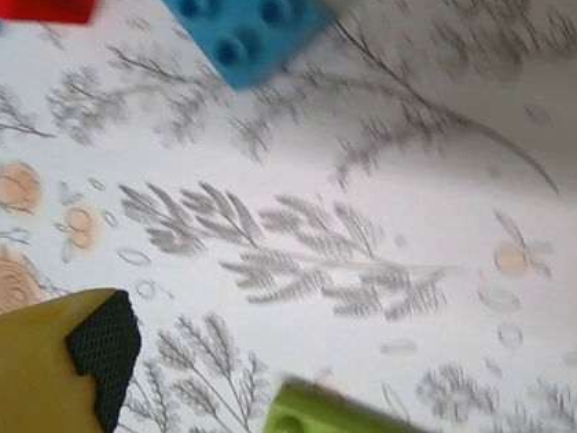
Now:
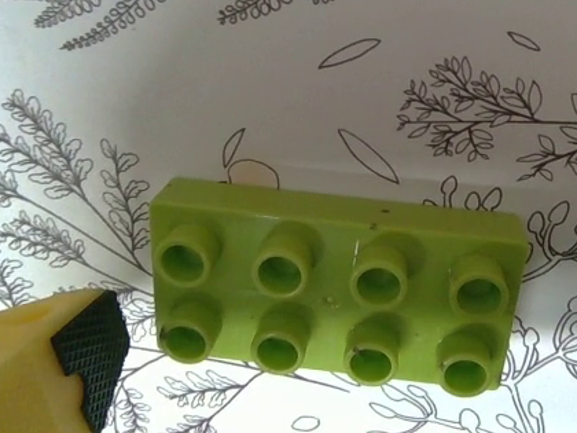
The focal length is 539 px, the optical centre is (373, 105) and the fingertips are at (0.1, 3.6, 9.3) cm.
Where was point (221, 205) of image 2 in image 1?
[308, 414]
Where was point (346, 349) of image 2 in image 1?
out of view
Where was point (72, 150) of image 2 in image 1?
[232, 352]
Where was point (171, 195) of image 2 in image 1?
[281, 401]
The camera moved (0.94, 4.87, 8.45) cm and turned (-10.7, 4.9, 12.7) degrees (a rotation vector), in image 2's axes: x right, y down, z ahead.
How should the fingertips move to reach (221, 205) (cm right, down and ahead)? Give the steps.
Match in image 1: (308, 414)
Lens distortion: small
With the camera's turn undone = (308, 414) rotated by (10.7, -4.9, -12.7) degrees = (323, 305)
Disparity in x = 323 - 221 = 102 px
Pixels from centre = 323 - 373 = -50 px
Depth = (focal length * move right - pixels from centre * move ahead) / disparity = (539 * 0.94 - (-50) * 8.45) / 102 = (506.66 - (-422.5)) / 102 = 929.16 / 102 = 9.1 cm
Right of the camera = (x - centre x) * depth / focal length = (221 - 373) * 9.1 / 539 = -2.6 cm
Down from the camera = (y - centre y) * depth / focal length = (205 - 105) * 9.1 / 539 = 1.7 cm
From the fingertips = (right, down, depth) - fingertips = (-2.6, 1.7, 9.1) - (0.1, 3.6, 9.3) = (-2.7, -1.9, -0.2) cm
Is that point where the fingertips would close? no
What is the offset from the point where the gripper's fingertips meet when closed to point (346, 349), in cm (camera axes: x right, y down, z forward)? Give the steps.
Match in image 1: out of view, so can't triangulate
Depth ≈ 9.3 cm
Right of the camera = (x - centre x) * depth / focal length = (346 - 373) * 9.3 / 539 = -0.5 cm
Down from the camera = (y - centre y) * depth / focal length = (349 - 105) * 9.3 / 539 = 4.2 cm
From the fingertips = (right, down, depth) - fingertips = (-0.5, 4.2, 9.3) - (0.1, 3.6, 9.3) = (-0.6, 0.6, 0.0) cm
Is that point where the fingertips would close? yes
